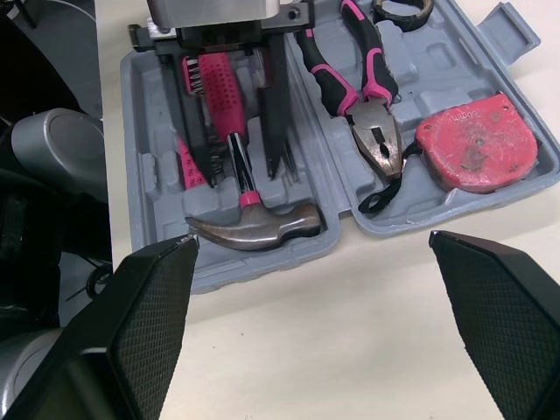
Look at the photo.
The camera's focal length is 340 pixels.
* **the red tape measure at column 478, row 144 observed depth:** 19.4 cm
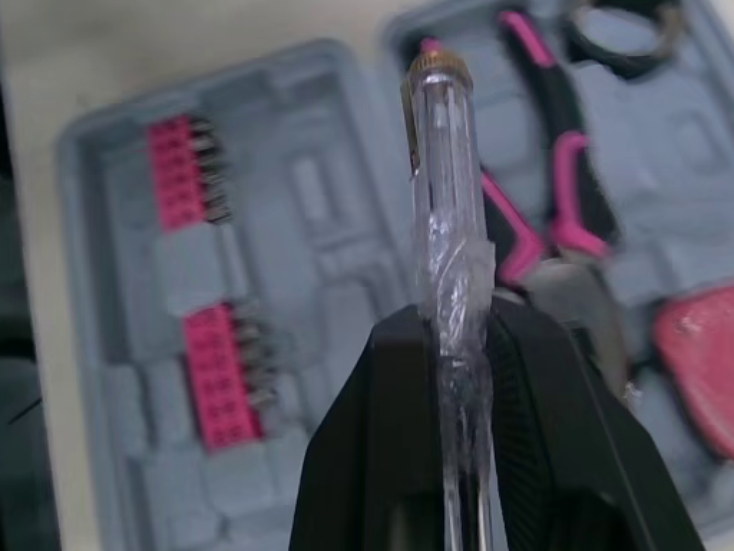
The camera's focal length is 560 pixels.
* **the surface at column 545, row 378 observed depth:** 6.6 cm
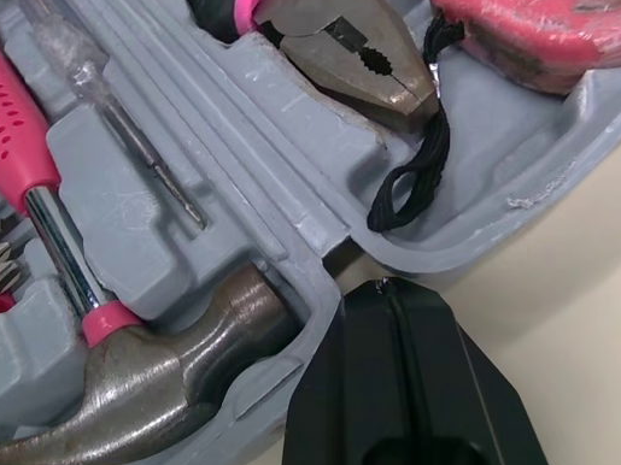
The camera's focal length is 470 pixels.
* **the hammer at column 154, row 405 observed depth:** 9.5 cm
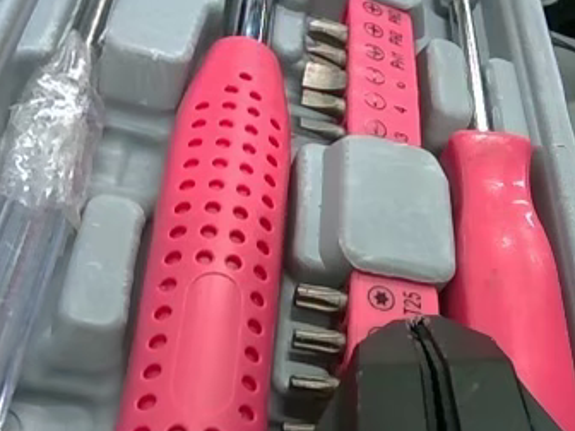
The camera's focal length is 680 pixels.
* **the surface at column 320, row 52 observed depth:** 14.9 cm
